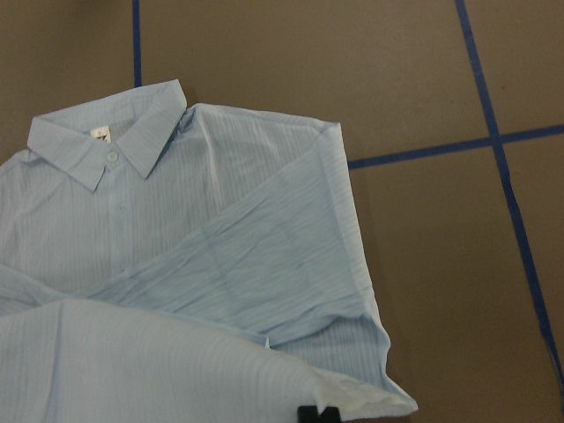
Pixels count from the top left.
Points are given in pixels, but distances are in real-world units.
distance between the spot at 468,297 and the spot at 82,172:
454 mm.
range the spot at 226,139 to the spot at 393,371:
304 mm.
point-to-point distance the spot at 4,22–the spot at 81,117:
217 mm.
the spot at 468,297 depth:
392 mm.
distance from camera to the spot at 81,117:
518 mm.
